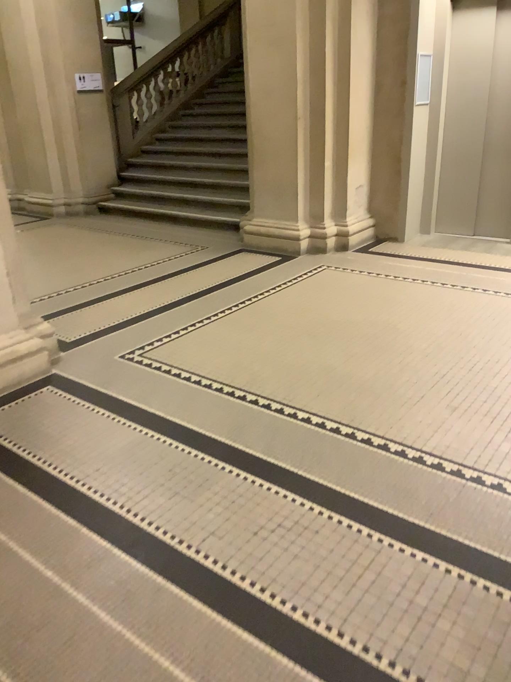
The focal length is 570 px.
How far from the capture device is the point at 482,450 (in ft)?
7.99

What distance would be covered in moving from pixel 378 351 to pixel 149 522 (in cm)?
183

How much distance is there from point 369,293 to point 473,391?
1.69 meters

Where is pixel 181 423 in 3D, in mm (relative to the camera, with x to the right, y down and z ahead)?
(-357, 438, 2758)

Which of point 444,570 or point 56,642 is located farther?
point 444,570

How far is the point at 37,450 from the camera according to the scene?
2596mm

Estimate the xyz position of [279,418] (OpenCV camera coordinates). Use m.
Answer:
(0.12, 0.41, 2.76)

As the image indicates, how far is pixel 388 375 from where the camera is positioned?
313 cm

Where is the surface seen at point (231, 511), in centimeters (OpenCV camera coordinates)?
(-9, 68, 215)

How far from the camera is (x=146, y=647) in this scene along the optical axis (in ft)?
5.34

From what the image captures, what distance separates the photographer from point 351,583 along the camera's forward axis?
181 centimetres

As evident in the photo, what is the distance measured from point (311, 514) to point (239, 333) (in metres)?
1.80

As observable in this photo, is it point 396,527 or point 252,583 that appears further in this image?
point 396,527

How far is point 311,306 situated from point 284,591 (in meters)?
2.64

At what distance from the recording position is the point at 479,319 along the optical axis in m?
3.82

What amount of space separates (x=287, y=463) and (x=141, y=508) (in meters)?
0.64

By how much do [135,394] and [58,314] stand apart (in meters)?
1.53

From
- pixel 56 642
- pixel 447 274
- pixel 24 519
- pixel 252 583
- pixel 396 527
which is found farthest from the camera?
pixel 447 274

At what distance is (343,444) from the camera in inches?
99.7

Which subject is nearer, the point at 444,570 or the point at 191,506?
the point at 444,570

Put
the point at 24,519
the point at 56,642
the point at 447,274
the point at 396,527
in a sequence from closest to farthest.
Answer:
the point at 56,642, the point at 396,527, the point at 24,519, the point at 447,274

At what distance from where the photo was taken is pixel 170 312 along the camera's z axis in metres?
4.22

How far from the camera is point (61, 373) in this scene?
10.9ft
